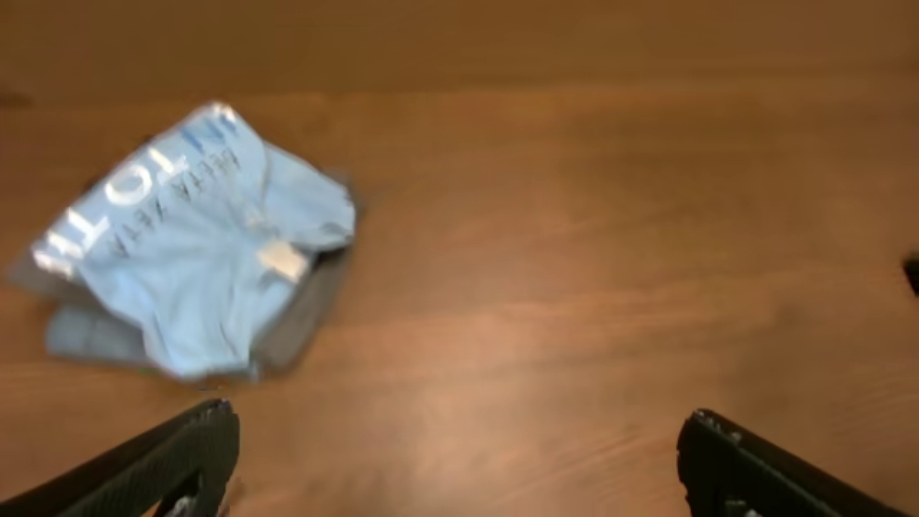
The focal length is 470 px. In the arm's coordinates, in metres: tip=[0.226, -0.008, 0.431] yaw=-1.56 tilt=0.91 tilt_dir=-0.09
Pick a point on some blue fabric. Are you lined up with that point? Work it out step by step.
Blue fabric: pixel (161, 237)
Where the gripper would land if lowered straight down: (407, 469)
Offset right in the picture: about -0.236 m
Offset up in the picture: about 0.187 m
Picture right, in the arm's axes = (cos(yaw), sin(yaw)) = (cos(-1.56), sin(-1.56)) = (0.011, -1.000)
Picture up, in the arm's axes = (-sin(yaw), cos(yaw)) = (1.000, 0.011)
Move = offset right * picture right + offset up * picture up = -0.236 * (0.011, -1.000) + 0.187 * (1.000, 0.011) = (0.184, 0.238) m
Target = tip + move = (0.226, -0.008) + (0.184, 0.238) = (0.410, 0.230) m
Distance to move = sqrt(0.184^2 + 0.238^2) = 0.301 m
Lined up (within 0.02 m)? 0.301 >= 0.02, so no
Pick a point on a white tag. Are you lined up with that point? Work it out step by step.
White tag: pixel (282, 259)
Where the gripper would land if lowered straight down: (407, 469)
Offset right in the picture: about -0.136 m
Offset up in the picture: about 0.187 m
Picture right, in the arm's axes = (cos(yaw), sin(yaw)) = (cos(-1.56), sin(-1.56)) = (0.011, -1.000)
Picture up, in the arm's axes = (-sin(yaw), cos(yaw)) = (1.000, 0.011)
Move = offset right * picture right + offset up * picture up = -0.136 * (0.011, -1.000) + 0.187 * (1.000, 0.011) = (0.186, 0.138) m
Target = tip + move = (0.226, -0.008) + (0.186, 0.138) = (0.412, 0.130) m
Distance to move = sqrt(0.186^2 + 0.138^2) = 0.232 m
Lined up (within 0.02 m)? 0.232 >= 0.02, so no
